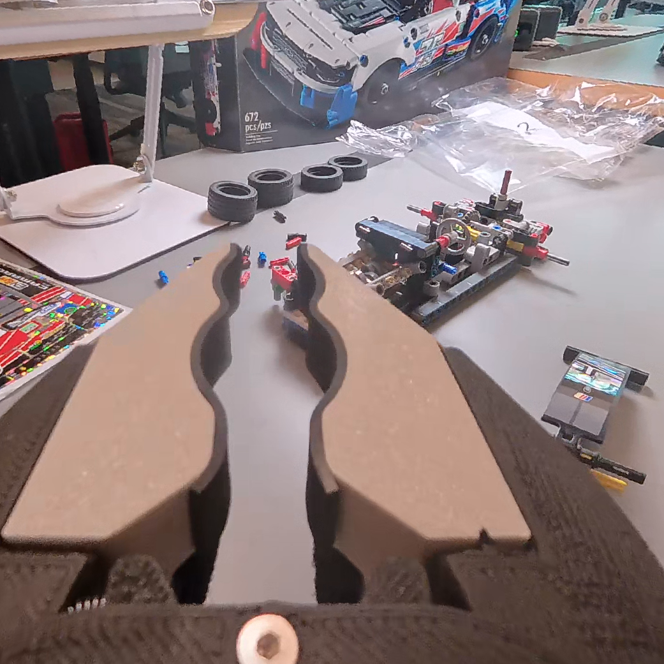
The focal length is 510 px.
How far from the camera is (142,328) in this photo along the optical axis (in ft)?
0.314

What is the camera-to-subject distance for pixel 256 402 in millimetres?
269

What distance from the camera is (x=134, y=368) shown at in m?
0.087

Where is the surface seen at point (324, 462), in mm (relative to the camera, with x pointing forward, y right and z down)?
(76, -2, 18)

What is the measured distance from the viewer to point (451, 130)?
24.38 inches

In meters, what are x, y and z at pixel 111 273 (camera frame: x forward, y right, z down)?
(0.360, -0.166, -0.045)

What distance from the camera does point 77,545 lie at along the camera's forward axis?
62mm

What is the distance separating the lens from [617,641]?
61 mm

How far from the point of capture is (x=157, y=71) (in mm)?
410

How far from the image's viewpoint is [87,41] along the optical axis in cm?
33.3

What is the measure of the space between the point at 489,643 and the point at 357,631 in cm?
1.3

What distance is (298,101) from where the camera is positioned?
0.593m

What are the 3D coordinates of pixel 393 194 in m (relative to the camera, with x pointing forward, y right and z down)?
(0.511, 0.056, -0.139)
